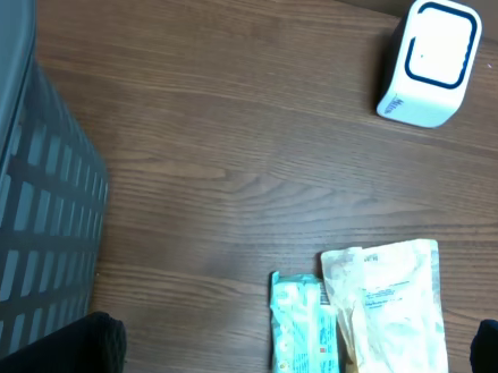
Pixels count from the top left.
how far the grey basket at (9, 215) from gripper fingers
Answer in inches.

6.5 inches away.

